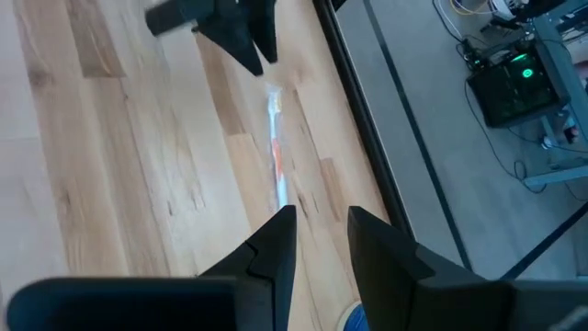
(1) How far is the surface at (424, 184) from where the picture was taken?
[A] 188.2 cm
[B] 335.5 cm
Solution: A
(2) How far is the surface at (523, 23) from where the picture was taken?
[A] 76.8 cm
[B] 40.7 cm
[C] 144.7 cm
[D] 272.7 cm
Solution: D
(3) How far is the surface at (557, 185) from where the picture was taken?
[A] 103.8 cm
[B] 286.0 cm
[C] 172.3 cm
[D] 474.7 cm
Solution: B
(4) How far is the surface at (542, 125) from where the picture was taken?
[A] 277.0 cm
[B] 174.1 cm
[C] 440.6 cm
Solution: A
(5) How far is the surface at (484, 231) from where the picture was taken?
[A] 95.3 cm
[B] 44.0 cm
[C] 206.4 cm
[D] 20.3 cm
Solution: C
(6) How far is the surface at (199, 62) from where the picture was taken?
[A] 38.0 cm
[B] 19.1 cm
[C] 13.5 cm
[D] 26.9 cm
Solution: A
